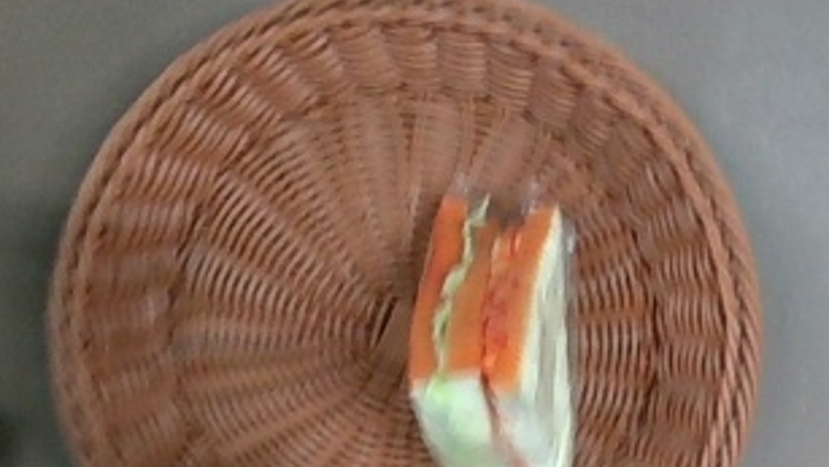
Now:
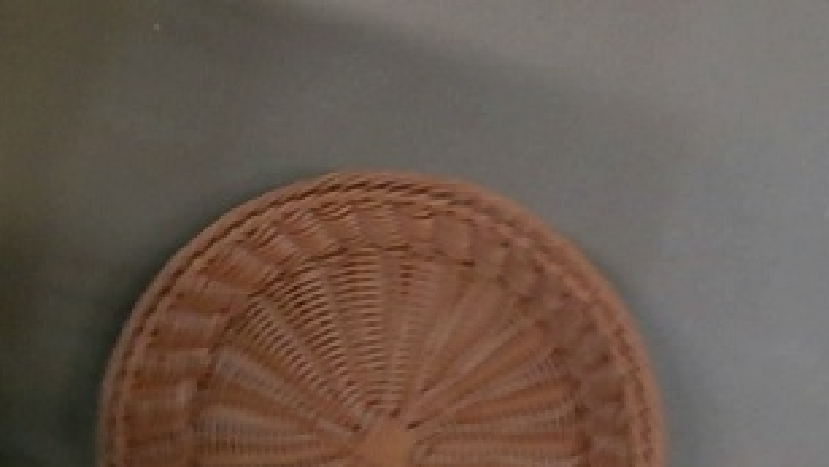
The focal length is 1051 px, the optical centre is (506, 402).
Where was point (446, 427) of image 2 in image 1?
hidden
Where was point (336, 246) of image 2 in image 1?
[315, 97]
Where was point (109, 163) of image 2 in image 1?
[14, 29]
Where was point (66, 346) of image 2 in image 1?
[0, 270]
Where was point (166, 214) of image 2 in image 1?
[96, 86]
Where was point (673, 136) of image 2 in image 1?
out of view
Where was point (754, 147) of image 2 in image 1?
out of view
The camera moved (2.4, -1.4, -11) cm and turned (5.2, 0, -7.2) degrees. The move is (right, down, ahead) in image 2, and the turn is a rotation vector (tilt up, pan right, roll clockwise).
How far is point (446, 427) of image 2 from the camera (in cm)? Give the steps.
Match in image 1: hidden, so can't triangulate
Depth by eye ≈ 57.9 cm
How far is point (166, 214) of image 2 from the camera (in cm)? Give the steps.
Match in image 1: (96, 86)
Lens distortion: small
Without the rotation = (96, 86) rotated by (-5.2, 0, 7.2) degrees = (142, 140)
Disparity in y = 140 - 214 = -74 px
Pixels from centre = 140 - 402 = -262 px
Depth = (focal length × move down - pixels from centre × move ahead) / disparity = (1051 × (-1.4) - (-262) × (-11)) / (-74) = (-1471.4 - 2882) / (-74) = -4353.4 / (-74) = 58.8 cm
